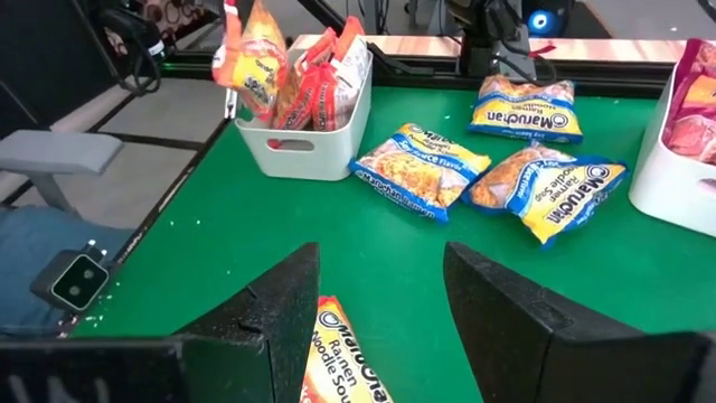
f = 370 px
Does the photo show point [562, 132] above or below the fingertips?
Above.
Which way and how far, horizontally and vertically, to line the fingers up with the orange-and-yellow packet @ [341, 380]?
Left: 22 mm, down: 153 mm.
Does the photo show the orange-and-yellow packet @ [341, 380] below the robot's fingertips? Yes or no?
Yes.
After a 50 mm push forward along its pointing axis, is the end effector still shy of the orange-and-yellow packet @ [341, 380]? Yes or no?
Yes.
